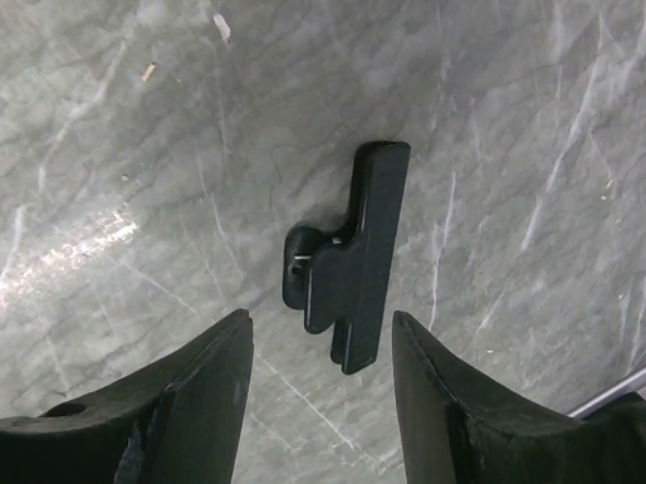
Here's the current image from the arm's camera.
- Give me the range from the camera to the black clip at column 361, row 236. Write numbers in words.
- one hundred eighty-two millimetres
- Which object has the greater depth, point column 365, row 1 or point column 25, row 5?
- point column 365, row 1
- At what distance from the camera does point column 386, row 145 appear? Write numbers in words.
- one hundred seventy-five millimetres
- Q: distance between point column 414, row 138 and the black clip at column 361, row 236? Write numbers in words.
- forty-one millimetres
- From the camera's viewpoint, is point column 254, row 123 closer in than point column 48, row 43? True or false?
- false
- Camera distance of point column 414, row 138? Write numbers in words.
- one hundred eighty-one millimetres
